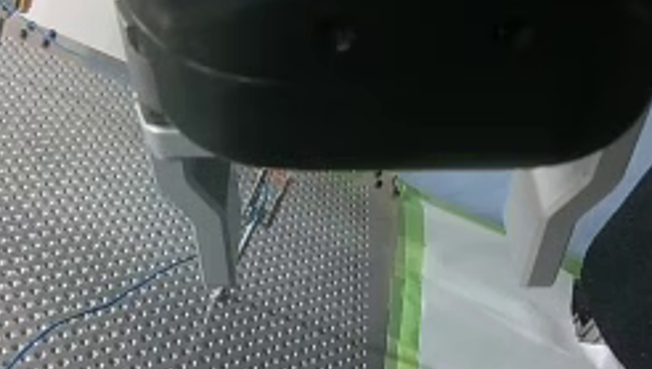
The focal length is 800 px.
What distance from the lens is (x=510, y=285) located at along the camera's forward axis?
44.49 inches

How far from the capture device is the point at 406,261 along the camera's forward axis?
1.05 meters

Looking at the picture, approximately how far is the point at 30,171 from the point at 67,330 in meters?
0.23

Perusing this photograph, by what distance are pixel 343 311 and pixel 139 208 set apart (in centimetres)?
25.9

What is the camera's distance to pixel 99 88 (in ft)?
3.50

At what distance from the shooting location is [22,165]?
2.880 ft

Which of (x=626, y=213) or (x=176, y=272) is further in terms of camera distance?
(x=626, y=213)

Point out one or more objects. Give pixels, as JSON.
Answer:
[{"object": "thin post", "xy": [247, 237]}]

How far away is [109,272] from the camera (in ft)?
2.64

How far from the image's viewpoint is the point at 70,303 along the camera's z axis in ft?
2.46

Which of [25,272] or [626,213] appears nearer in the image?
[25,272]

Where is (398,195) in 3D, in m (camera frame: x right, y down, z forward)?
(0.107, 0.016, 1.184)

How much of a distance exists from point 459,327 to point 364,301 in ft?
0.45

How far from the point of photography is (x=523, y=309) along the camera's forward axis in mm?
1108

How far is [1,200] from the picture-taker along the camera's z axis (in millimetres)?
820

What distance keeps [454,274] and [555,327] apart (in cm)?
16.7

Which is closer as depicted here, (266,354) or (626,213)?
(266,354)

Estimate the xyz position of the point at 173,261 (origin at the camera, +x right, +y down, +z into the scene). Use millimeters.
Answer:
(-163, 82, 857)
